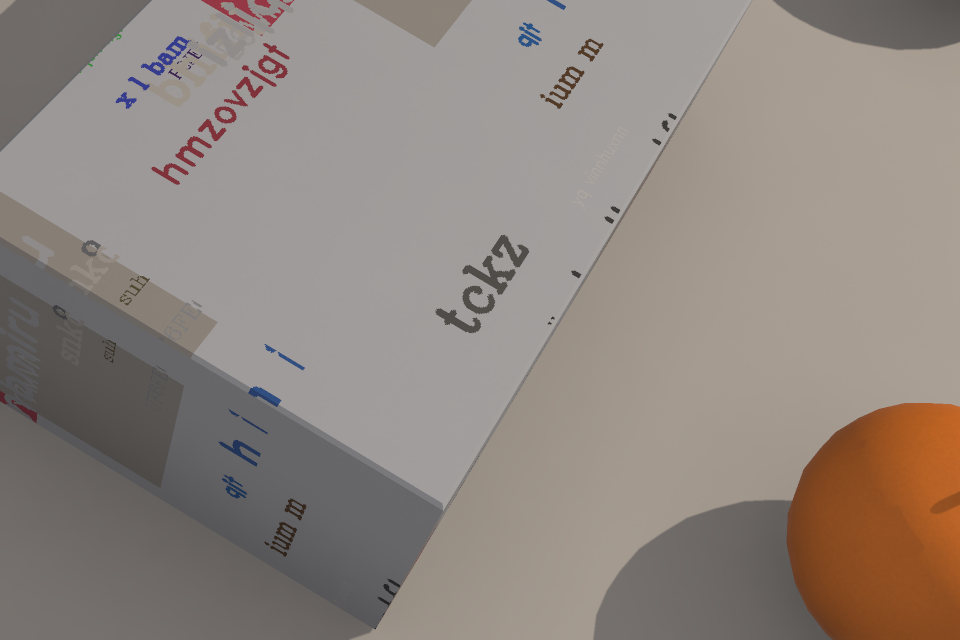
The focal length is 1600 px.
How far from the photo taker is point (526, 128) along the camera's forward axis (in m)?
0.346

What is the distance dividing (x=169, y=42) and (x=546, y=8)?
0.290 ft

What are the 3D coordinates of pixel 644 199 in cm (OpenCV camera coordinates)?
(4.4, -3.2, 42.5)

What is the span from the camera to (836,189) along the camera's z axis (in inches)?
17.58

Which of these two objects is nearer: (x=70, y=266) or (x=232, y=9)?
(x=70, y=266)

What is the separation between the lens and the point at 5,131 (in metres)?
0.382

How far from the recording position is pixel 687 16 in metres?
0.379

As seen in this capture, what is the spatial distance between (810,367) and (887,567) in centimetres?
8.9

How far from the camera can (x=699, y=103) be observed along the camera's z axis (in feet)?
1.477

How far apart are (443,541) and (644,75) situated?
0.115 meters

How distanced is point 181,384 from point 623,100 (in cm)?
12.1

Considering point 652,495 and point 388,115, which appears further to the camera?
point 652,495

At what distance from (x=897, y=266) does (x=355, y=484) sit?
200 millimetres

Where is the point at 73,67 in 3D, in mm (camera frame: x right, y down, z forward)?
(-101, -63, 398)

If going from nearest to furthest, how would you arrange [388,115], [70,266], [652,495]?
[70,266]
[388,115]
[652,495]

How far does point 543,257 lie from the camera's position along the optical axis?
0.328 meters

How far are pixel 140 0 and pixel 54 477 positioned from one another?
14.0 centimetres

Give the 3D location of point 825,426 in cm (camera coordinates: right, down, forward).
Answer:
(8.7, 2.7, 40.1)

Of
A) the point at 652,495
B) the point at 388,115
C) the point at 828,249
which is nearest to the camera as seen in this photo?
the point at 388,115

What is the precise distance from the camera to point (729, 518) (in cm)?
37.9

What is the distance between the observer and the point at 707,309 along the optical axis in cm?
41.1

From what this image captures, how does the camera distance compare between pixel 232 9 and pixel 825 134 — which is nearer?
pixel 232 9

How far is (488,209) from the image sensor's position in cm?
33.1
